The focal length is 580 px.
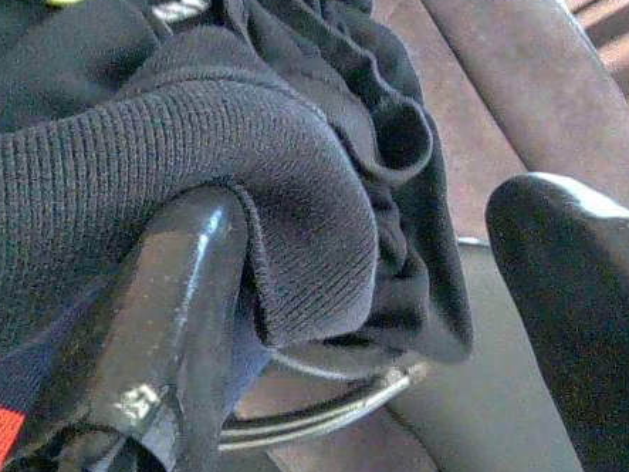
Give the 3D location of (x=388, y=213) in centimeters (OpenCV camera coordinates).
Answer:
(2.9, -0.9, 22.7)

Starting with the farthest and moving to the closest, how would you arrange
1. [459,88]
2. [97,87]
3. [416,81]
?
[459,88], [416,81], [97,87]

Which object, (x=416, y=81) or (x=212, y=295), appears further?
(x=416, y=81)

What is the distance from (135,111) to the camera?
8.6 centimetres

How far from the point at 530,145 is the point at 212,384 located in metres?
1.01

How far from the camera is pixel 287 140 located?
0.335 ft

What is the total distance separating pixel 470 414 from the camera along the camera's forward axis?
1.743 ft

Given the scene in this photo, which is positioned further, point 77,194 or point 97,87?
point 97,87

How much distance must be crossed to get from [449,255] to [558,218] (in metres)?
0.17

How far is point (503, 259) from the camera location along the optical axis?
10.3cm

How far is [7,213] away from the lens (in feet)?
0.25

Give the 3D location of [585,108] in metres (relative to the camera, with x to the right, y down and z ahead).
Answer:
(0.452, -0.213, 0.969)

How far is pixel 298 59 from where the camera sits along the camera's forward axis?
8.36 inches

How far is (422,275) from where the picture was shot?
0.24m

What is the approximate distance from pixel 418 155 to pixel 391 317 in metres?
0.07

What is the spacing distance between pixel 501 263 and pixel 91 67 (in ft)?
0.29

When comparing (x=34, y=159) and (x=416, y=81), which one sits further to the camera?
(x=416, y=81)

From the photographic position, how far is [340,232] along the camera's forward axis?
0.378ft

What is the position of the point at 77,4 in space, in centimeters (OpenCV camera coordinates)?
(-4.9, -4.8, 11.3)

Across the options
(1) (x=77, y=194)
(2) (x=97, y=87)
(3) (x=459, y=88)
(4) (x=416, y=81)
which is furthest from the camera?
(3) (x=459, y=88)

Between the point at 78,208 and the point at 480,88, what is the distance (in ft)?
3.13

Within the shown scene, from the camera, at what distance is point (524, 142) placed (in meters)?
0.99

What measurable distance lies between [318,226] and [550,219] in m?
0.04
